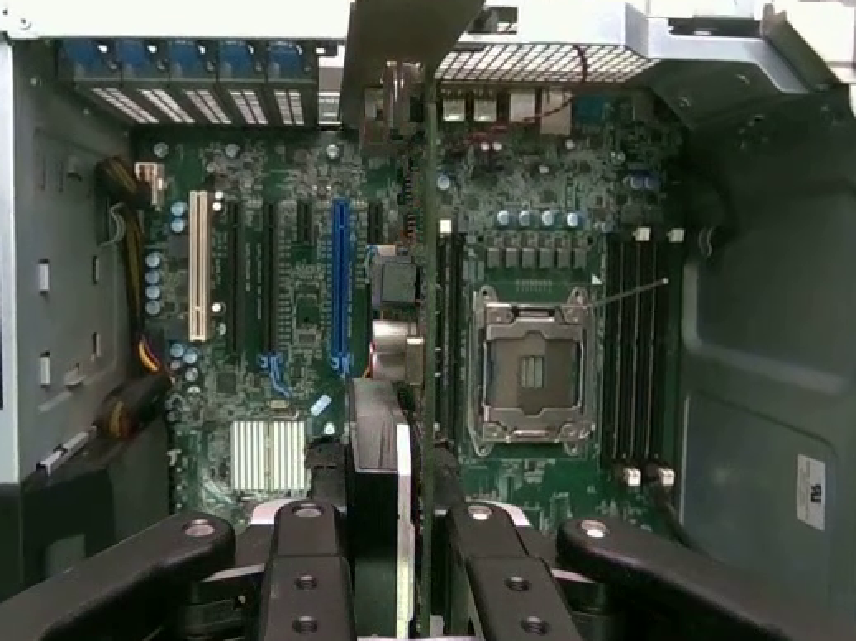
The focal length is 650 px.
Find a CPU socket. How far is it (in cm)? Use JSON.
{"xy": [529, 349], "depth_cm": 38.5}
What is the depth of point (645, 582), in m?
0.095
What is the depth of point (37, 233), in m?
0.257
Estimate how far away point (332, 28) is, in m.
0.231
